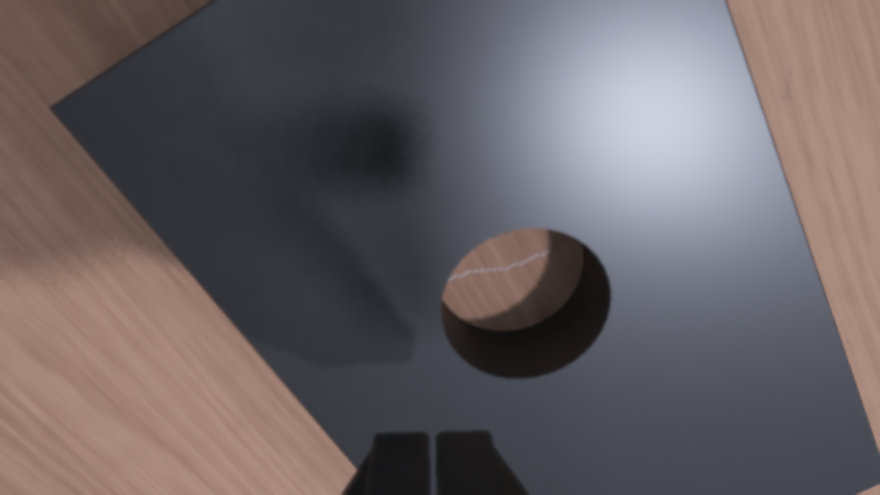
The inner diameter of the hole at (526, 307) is 3.5 cm.
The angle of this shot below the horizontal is 66°.
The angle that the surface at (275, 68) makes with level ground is 0°.
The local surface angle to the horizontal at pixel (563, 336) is 90°.
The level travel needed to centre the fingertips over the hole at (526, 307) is 2.4 cm.
